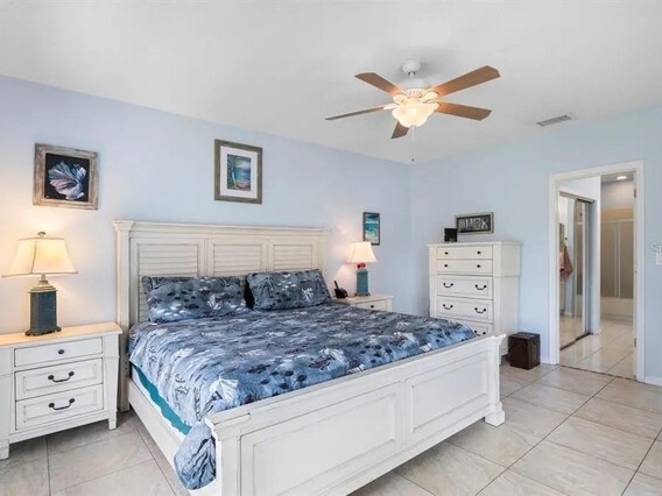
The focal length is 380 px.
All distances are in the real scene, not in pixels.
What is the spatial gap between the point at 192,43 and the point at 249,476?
240 centimetres

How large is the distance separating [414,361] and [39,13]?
281 cm

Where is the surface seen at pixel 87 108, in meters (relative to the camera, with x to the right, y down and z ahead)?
(-1.94, -1.11, 3.08)

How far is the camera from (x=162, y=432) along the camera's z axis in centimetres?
218

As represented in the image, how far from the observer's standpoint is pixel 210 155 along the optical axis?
369cm

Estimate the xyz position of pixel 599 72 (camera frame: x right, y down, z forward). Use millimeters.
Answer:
(1972, -1287, 2675)

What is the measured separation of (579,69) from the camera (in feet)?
8.61

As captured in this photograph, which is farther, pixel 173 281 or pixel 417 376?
pixel 173 281

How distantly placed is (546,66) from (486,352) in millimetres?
2065

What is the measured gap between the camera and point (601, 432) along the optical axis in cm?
248

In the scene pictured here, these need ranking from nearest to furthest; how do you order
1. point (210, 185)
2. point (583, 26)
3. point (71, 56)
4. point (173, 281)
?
point (583, 26) < point (71, 56) < point (173, 281) < point (210, 185)

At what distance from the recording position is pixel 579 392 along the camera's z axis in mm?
3187

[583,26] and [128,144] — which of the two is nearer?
[583,26]

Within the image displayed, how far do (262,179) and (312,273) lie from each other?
44.4 inches

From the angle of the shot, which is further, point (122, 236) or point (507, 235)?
point (507, 235)

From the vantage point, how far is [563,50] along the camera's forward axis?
2.38 m

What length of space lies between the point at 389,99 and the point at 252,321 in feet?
7.02

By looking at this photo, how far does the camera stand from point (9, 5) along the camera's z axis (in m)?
2.04

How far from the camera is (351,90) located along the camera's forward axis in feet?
9.74

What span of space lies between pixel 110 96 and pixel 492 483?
3810 millimetres

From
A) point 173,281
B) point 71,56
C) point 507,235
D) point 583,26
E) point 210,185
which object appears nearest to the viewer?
point 583,26

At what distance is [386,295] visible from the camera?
479cm

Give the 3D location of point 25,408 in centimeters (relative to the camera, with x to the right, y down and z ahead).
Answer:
(-192, 101, 244)
